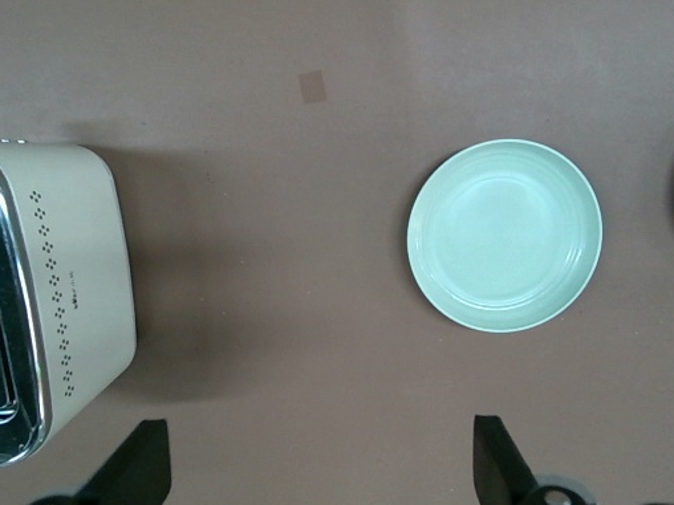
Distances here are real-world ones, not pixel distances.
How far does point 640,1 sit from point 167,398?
649mm

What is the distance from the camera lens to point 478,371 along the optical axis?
56.8 centimetres

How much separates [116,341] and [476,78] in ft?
1.444

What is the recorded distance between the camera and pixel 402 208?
1.758 feet

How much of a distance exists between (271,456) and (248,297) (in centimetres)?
18.9

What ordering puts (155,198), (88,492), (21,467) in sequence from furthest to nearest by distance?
(21,467) > (155,198) > (88,492)

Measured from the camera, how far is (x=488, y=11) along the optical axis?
0.496 meters

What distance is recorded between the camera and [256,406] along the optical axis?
0.584 meters

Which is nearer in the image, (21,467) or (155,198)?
(155,198)

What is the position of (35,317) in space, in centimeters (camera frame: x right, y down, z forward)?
(-22.3, 4.8, 38.8)

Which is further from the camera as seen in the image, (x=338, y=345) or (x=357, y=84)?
(x=338, y=345)

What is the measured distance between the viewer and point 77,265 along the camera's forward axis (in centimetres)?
44.1

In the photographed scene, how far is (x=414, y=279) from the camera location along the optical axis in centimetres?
55.1

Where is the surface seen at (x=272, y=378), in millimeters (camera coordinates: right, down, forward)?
(-71, 139, 577)

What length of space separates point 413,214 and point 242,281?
19.6 centimetres

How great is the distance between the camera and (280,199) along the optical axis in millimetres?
538

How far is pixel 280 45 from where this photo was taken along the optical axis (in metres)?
0.509

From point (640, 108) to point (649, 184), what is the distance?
0.264ft

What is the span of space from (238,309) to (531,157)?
1.135 feet

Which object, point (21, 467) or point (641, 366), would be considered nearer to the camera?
point (641, 366)

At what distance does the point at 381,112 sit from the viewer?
1.699 ft

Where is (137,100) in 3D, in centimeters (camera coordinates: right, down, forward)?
(-20.3, -15.5, 52.4)

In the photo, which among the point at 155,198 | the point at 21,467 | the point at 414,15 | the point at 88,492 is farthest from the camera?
the point at 21,467
